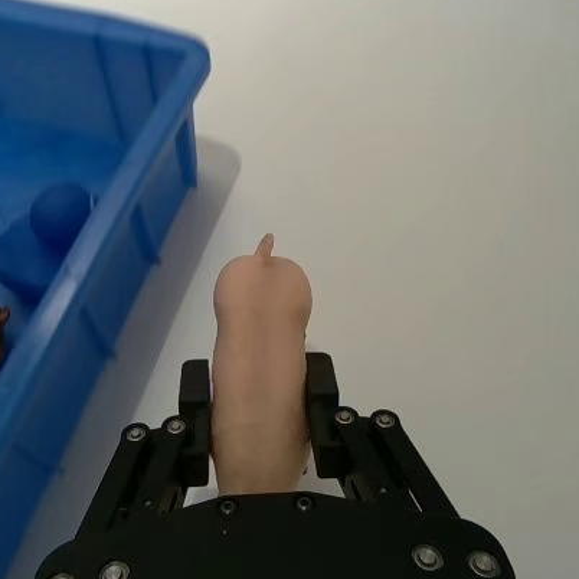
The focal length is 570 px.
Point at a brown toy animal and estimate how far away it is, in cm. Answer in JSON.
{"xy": [262, 294], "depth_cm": 17.0}
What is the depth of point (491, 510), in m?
0.20
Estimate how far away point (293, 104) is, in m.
0.32
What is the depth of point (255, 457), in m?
0.15
